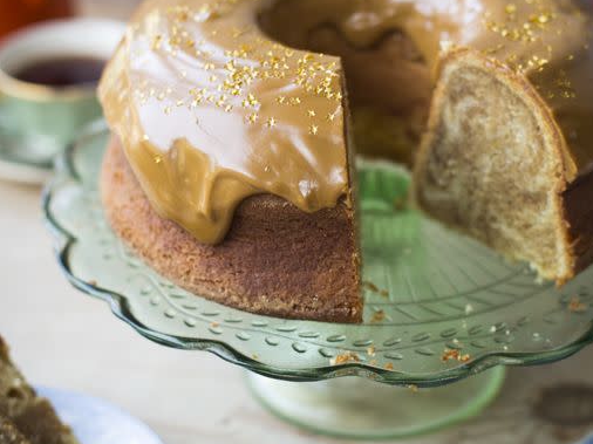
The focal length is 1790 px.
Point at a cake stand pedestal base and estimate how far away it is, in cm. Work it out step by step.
Location: (375, 404)
Edges: (263, 404), (497, 393)
Apparent size = √((497 − 263)² + (404 − 393)²) = 234 px
True size ≈ 10.9 cm
Distance from the camera = focal length × true size ÷ apparent size = 1790 × 10.9 ÷ 234 = 83.4 cm
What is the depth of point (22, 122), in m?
1.01
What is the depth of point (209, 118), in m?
0.77
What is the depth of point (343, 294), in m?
0.78
